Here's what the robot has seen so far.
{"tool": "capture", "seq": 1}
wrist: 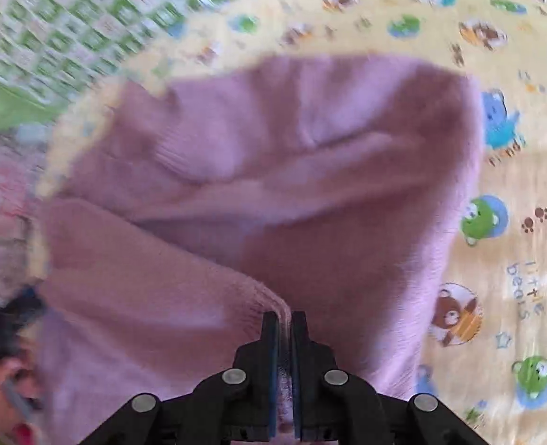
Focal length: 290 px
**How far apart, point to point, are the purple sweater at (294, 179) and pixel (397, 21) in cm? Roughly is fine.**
14 cm

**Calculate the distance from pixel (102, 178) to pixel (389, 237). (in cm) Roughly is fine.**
27 cm

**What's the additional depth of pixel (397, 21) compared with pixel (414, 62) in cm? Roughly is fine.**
3 cm

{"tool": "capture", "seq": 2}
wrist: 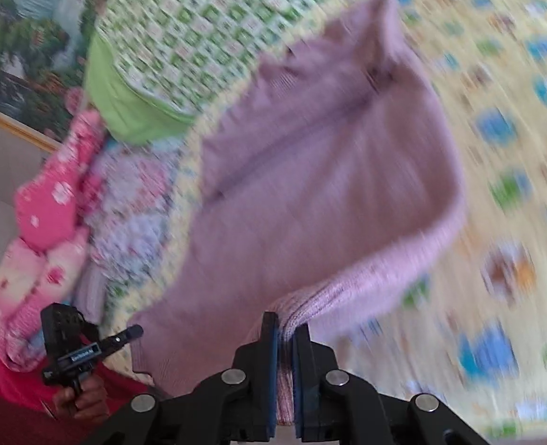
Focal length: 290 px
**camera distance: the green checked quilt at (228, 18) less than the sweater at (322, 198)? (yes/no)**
No

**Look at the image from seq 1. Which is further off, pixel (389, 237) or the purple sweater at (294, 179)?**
The purple sweater at (294, 179)

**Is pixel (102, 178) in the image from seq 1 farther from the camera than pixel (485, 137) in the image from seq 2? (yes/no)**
Yes

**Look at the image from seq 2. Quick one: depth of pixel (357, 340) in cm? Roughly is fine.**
18 cm

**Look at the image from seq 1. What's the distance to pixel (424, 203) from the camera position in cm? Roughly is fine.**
11 cm

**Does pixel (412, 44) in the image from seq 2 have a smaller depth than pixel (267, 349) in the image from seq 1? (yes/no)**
No

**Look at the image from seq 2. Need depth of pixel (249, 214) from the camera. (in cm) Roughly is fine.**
40 cm

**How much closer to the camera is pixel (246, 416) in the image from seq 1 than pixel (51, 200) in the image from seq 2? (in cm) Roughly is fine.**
62 cm

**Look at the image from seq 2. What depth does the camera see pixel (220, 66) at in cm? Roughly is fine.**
66 cm

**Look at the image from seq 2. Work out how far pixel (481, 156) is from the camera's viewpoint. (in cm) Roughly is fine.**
16 cm

